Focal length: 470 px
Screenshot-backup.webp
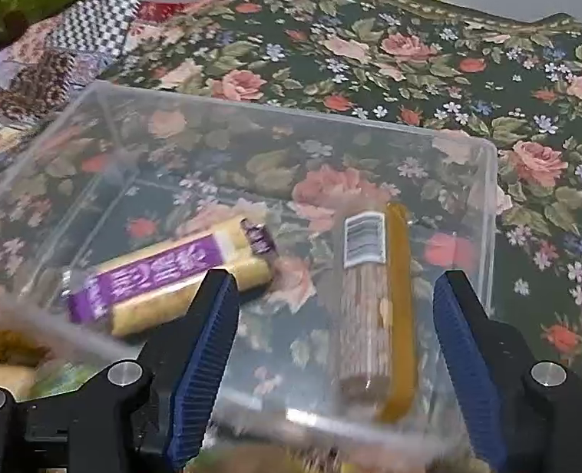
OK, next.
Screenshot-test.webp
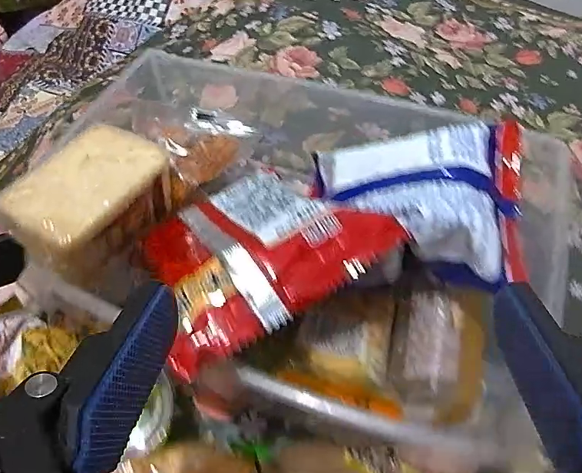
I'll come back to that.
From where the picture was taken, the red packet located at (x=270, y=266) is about 16.3 centimeters away.
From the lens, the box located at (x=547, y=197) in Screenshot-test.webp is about 19.8 centimeters away.
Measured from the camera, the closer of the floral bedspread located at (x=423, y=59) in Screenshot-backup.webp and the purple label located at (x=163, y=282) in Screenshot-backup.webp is the purple label.
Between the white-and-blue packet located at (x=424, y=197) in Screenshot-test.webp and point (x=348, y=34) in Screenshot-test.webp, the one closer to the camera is the white-and-blue packet located at (x=424, y=197) in Screenshot-test.webp.
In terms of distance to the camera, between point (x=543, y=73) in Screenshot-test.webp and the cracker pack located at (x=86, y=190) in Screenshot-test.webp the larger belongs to point (x=543, y=73) in Screenshot-test.webp.
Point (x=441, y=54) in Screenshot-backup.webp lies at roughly 48.4 centimeters from the camera.
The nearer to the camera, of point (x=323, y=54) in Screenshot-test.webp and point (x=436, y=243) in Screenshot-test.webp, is point (x=436, y=243) in Screenshot-test.webp.
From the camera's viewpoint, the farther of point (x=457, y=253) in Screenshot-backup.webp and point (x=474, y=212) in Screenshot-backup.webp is point (x=457, y=253) in Screenshot-backup.webp.
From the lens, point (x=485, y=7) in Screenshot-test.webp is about 50.7 centimeters away.
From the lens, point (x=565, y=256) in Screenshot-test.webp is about 17.2 centimeters away.
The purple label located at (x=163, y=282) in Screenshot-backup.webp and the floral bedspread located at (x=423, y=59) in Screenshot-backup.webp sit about 38.0 centimeters from each other.
